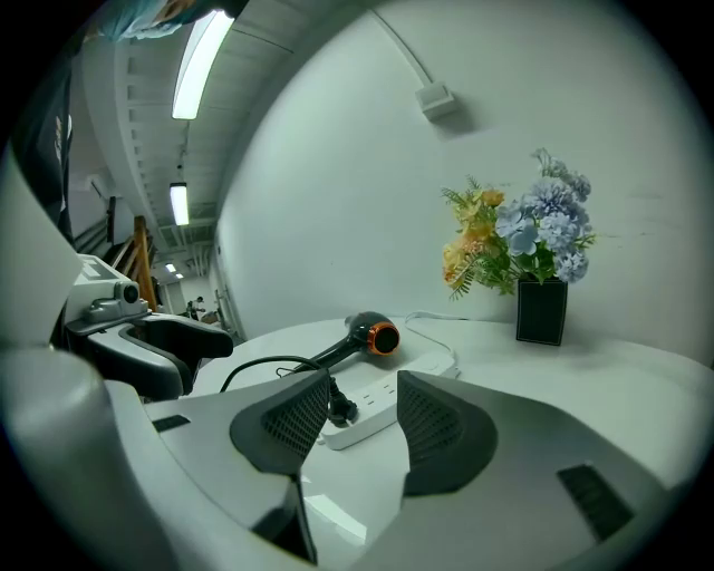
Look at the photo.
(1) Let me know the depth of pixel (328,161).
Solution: Depth: 57.6 cm.
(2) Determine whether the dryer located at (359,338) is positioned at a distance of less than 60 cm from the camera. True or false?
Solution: true
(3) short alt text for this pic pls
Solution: Gripper facing a hair dryer, power strip and flowers
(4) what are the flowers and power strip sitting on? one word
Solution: Table
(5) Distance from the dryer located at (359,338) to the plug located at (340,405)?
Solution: roughly 15.9 cm
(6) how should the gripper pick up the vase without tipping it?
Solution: Grip the dark square pot by its sides and keep it upright, rather than grabbing the blooms.
